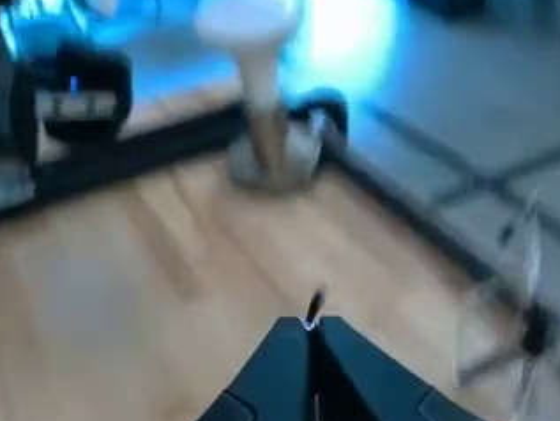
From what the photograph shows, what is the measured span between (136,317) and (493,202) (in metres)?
1.712

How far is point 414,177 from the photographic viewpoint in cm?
210.0

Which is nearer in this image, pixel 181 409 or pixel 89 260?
pixel 181 409

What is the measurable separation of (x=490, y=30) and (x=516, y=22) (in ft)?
0.706

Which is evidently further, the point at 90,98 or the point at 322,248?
the point at 322,248

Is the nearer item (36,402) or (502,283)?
(36,402)

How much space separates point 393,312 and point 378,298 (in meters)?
0.018

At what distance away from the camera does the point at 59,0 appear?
136.51 inches

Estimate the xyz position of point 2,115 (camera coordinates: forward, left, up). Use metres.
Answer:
(0.264, 0.128, 0.043)

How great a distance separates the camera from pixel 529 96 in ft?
8.357

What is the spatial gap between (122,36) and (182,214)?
3.149 metres

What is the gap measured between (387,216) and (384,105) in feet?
6.955

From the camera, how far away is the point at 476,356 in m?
0.395

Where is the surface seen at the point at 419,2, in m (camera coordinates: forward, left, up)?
(3.475, -0.817, 1.214)

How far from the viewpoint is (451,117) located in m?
2.442

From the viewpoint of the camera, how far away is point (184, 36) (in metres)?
3.317

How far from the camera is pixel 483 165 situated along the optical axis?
212.9 cm

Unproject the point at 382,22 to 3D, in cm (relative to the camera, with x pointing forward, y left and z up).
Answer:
(338.7, -58.5, 107.4)

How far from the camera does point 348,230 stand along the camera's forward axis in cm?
51.5

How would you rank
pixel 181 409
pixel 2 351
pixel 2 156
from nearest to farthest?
1. pixel 2 156
2. pixel 181 409
3. pixel 2 351

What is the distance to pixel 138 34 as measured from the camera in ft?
11.128

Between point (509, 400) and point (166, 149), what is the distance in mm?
415

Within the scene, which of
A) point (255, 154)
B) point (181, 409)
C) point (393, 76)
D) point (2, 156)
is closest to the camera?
point (2, 156)
